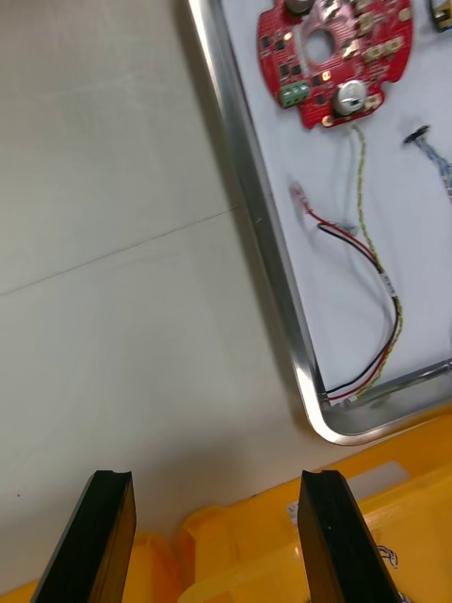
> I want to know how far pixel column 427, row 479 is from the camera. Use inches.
9.9 in.
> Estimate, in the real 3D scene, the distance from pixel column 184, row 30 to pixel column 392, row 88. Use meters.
0.138 m.
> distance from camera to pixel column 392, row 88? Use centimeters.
24.1 cm.
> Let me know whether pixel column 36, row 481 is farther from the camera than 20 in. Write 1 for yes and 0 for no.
0
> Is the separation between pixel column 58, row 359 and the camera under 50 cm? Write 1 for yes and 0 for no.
1
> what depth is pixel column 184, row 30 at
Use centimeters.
21.6 cm.
